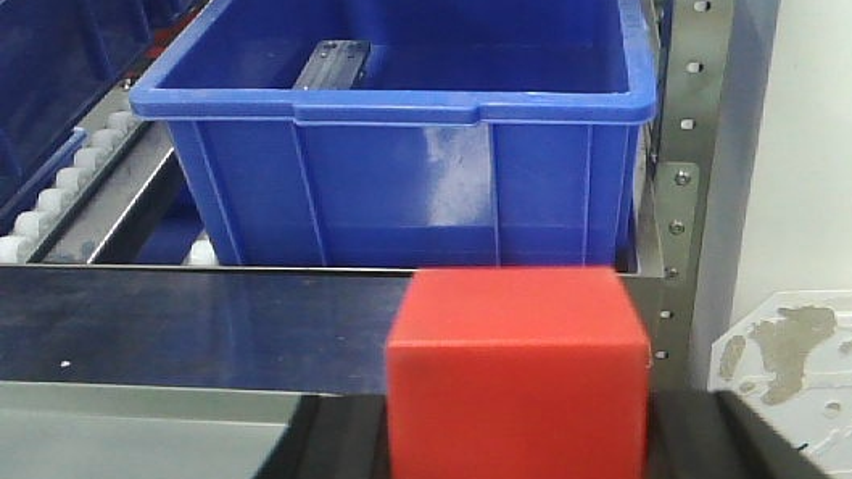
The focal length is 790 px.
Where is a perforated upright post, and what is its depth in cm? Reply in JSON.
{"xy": [693, 113], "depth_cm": 67.5}
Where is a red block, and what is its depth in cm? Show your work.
Pixel: (519, 420)
Endpoints: (387, 419), (646, 417)
Span in the image = √((646 − 387)² + (419 − 417)²) = 259 px
Real span ≈ 3.4 cm
Depth = focal length × real span / span in the image = 790 × 3.4 / 259 = 10.4 cm
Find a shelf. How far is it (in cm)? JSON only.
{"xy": [194, 307], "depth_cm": 55.4}
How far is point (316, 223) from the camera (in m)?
0.591
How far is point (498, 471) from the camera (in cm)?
10.9
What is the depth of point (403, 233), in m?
0.598
